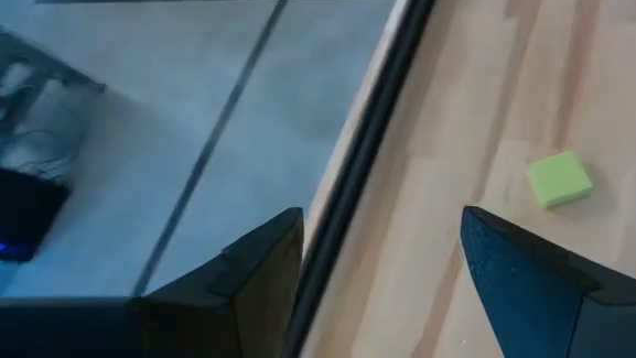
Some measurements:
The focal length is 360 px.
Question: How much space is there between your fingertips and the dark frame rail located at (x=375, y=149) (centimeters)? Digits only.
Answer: 21.6

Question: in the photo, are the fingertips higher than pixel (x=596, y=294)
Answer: yes

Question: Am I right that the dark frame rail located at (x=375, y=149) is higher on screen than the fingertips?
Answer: yes

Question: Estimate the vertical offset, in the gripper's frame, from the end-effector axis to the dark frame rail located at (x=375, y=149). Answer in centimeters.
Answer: down by 4.3

